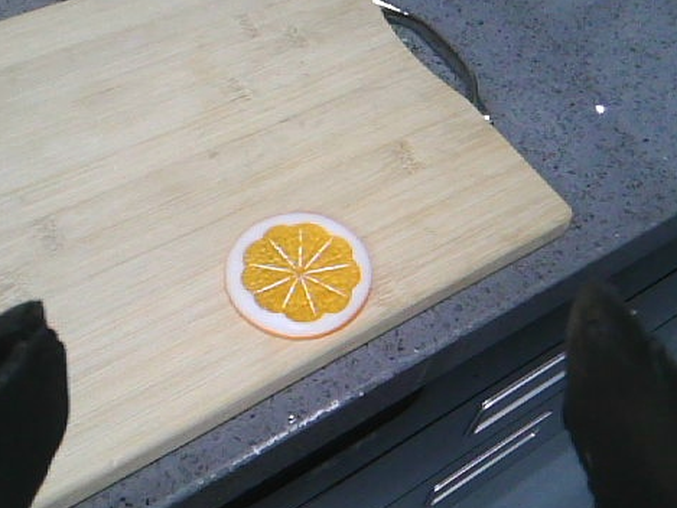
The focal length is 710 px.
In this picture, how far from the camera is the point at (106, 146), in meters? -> 0.317 m.
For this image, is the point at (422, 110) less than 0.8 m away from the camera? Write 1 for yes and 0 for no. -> 1
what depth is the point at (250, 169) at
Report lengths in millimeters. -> 314 mm, roughly.
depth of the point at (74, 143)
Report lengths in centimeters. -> Looks like 31.7 cm.
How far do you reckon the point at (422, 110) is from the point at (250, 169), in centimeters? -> Best guess: 8.9 cm.
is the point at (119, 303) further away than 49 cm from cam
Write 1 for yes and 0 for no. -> 0
